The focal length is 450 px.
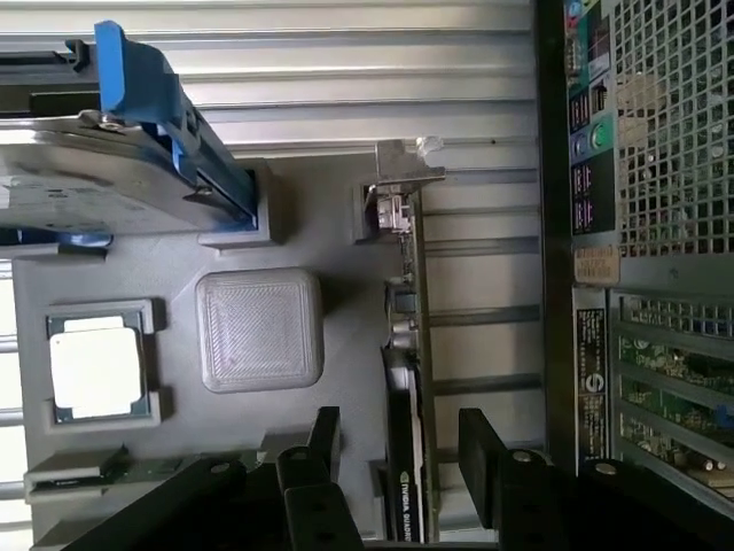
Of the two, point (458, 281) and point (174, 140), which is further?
point (458, 281)

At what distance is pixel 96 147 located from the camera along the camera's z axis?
0.332 ft

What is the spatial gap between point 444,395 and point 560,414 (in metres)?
0.063

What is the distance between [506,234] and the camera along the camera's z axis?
254 mm

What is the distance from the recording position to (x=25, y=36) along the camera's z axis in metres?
0.241

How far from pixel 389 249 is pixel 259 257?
69 mm

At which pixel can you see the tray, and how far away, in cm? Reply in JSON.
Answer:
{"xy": [298, 229], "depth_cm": 24.0}

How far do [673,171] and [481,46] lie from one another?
13.4 centimetres

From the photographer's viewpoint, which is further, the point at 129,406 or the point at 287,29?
the point at 287,29

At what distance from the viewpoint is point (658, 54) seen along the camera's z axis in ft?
0.562

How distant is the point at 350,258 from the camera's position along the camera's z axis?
241 mm

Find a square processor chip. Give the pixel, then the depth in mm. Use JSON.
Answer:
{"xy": [98, 365], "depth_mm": 223}

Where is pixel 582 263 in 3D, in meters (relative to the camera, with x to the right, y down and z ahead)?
(0.111, -0.009, 0.231)

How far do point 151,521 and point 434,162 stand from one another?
0.349 feet

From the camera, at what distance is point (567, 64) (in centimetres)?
23.3

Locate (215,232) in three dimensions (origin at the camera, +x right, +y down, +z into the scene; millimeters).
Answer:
(-70, -23, 210)

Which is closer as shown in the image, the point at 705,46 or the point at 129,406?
the point at 705,46

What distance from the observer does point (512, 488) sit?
3.52 inches

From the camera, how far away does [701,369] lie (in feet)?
0.797

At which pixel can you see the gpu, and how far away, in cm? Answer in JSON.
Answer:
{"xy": [407, 379], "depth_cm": 17.4}
